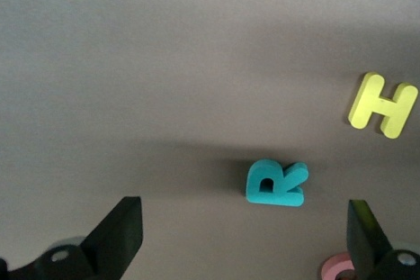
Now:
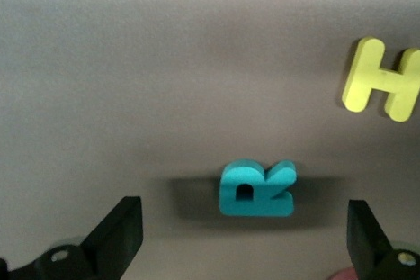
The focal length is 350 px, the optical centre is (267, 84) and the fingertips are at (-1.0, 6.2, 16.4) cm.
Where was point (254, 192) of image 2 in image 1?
[274, 186]
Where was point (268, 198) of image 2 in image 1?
[284, 191]
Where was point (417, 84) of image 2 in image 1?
[407, 111]
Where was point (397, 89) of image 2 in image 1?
[391, 114]
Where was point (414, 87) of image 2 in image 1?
[404, 113]
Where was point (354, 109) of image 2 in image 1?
[358, 126]
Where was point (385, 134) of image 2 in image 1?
[379, 147]
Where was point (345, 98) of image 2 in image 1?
[351, 117]
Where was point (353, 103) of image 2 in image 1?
[357, 122]
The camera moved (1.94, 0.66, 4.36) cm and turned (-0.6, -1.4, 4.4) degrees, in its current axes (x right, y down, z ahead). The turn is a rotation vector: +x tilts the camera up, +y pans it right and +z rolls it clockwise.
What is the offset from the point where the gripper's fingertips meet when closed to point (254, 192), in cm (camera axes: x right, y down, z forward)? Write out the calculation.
Same point in image 1: (274, 186)
Lens distortion: small
Corrected for the turn = (274, 186) rotated by (0.6, 1.4, -4.4) degrees = (290, 181)
Shift in x = 290 - 254 = 36 px
Pixels from centre = 290 - 267 = 23 px
Depth = (focal length * move right - pixels from centre * move ahead) / shift = (350 * 1.94 - 23 * 4.36) / 36 = (679 - 100.28) / 36 = 578.72 / 36 = 16.1 cm
Right of the camera = (x - centre x) * depth / focal length = (254 - 267) * 16.1 / 350 = -0.6 cm
Down from the camera = (y - centre y) * depth / focal length = (192 - 84) * 16.1 / 350 = 5.0 cm
Offset = (right, down, depth) - fingertips = (-0.6, 5.0, 16.1) - (-1.0, 6.2, 16.4) = (0.4, -1.2, -0.3) cm
Between the fingers? maybe
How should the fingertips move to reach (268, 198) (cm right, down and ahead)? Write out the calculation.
Same point in image 1: (284, 191)
Lens distortion: small
Corrected for the turn = (284, 191) rotated by (0.6, 1.4, -4.4) degrees = (301, 185)
Shift in x = 301 - 268 = 33 px
Pixels from centre = 301 - 267 = 34 px
Depth = (focal length * move right - pixels from centre * move ahead) / shift = (350 * 1.94 - 34 * 4.36) / 33 = (679 - 148.24) / 33 = 530.76 / 33 = 16.1 cm
Right of the camera = (x - centre x) * depth / focal length = (268 - 267) * 16.1 / 350 = 0.0 cm
Down from the camera = (y - centre y) * depth / focal length = (198 - 84) * 16.1 / 350 = 5.2 cm
Offset = (right, down, depth) - fingertips = (0.0, 5.2, 16.1) - (-1.0, 6.2, 16.4) = (1.0, -1.0, -0.3) cm
Between the fingers? yes
